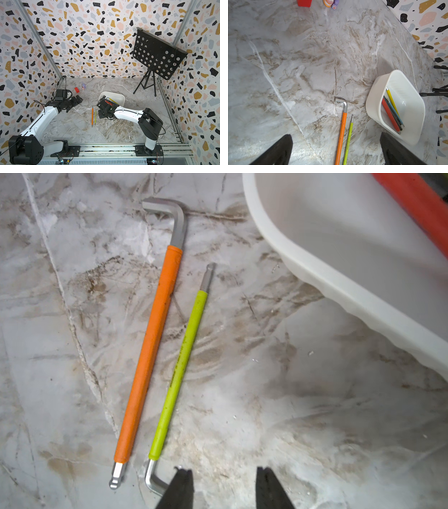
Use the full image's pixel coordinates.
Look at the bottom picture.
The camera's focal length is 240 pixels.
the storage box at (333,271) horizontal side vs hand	right
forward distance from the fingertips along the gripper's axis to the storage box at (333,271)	3.4 cm
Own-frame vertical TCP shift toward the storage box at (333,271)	up
